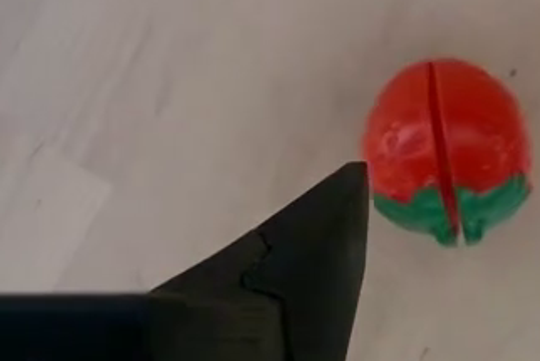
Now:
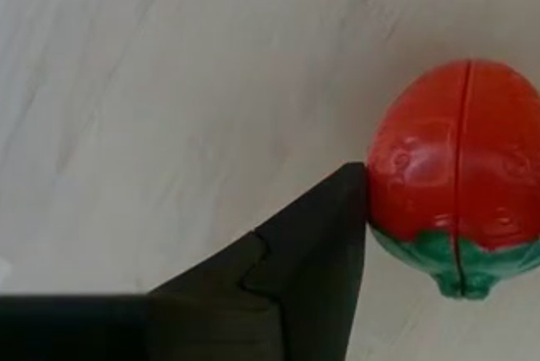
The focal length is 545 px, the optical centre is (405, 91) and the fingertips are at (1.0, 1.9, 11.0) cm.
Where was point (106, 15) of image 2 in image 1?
out of view
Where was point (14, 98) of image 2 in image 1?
[122, 57]
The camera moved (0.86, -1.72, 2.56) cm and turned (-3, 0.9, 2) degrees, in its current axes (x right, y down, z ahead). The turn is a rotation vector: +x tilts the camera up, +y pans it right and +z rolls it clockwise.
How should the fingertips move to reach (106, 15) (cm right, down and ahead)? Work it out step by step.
Match in image 1: out of view, so can't triangulate
Estimated depth ≈ 11.9 cm
Right of the camera = (x - centre x) × depth / focal length = (106 - 405) × 11.9 / 545 = -6.5 cm
Down from the camera = (y - centre y) × depth / focal length = (15 - 91) × 11.9 / 545 = -1.7 cm
Offset = (right, down, depth) - fingertips = (-6.5, -1.7, 11.9) - (1.0, 1.9, 11.0) = (-7.5, -3.6, 0.9) cm
If I closed now, would that point be between the fingertips? no
